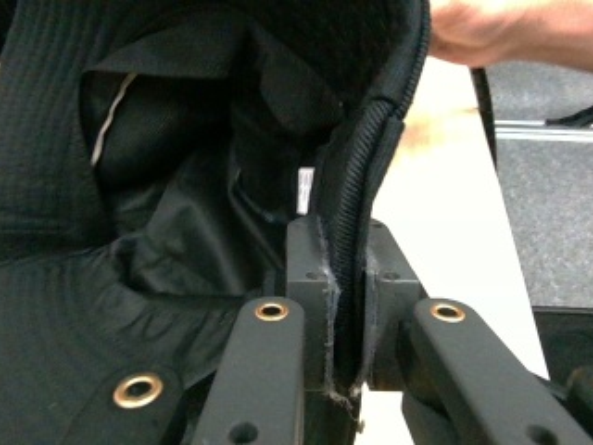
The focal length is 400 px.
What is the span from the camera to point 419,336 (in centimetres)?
6.8

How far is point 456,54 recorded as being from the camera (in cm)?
27.5

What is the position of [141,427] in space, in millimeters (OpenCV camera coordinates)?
(-20, 27, 52)

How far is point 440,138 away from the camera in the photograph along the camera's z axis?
32.9 cm

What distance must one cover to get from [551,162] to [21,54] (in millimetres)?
1273

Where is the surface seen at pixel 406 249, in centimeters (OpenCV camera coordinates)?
(7.2, 1.7, 26.2)

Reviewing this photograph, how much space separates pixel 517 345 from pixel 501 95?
1.357 metres

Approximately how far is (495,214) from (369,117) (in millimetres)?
227

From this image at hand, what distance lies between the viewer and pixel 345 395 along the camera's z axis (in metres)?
0.087

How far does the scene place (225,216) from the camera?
0.272 m

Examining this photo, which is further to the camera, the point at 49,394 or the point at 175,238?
the point at 175,238

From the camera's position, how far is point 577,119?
1.204 metres

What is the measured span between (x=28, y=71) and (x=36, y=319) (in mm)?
143

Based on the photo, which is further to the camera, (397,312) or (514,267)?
(514,267)

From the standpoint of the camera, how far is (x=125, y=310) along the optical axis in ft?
0.806

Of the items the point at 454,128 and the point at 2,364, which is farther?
the point at 454,128

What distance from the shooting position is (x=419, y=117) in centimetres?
34.7
